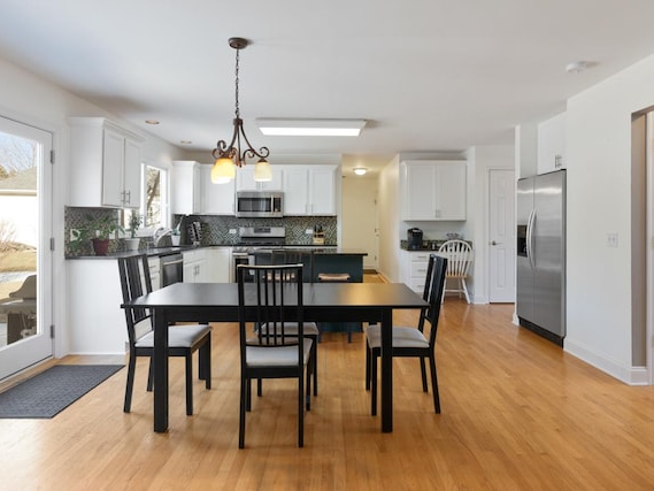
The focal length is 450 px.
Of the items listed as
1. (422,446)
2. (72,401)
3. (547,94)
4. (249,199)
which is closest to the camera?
(422,446)

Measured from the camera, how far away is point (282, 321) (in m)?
2.33

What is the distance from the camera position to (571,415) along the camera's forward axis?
8.97 feet

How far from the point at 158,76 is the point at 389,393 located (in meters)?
3.02

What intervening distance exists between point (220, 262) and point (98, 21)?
4303mm

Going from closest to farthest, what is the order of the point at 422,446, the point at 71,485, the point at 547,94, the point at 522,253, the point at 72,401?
the point at 71,485
the point at 422,446
the point at 72,401
the point at 547,94
the point at 522,253

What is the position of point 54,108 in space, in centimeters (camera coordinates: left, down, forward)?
(236, -118, 386)

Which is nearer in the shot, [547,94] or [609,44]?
[609,44]

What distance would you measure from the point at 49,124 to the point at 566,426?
4.44 metres

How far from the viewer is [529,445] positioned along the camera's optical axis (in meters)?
2.35

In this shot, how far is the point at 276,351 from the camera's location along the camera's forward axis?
243 centimetres

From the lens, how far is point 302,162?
722cm

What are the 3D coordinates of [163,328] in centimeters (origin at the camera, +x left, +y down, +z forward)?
(91, 46, 249)

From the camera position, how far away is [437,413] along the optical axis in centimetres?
275

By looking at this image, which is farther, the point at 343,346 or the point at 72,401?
the point at 343,346

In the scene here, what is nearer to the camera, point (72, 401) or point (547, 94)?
point (72, 401)

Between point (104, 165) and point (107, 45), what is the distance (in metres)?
1.41

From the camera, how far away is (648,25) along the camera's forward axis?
2666 millimetres

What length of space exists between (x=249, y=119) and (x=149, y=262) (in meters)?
1.92

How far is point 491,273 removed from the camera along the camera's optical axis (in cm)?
664

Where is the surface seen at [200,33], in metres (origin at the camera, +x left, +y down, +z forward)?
(0.80, -1.34, 2.82)

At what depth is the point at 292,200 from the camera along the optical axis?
22.9ft

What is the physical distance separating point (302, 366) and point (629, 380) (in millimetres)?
2588
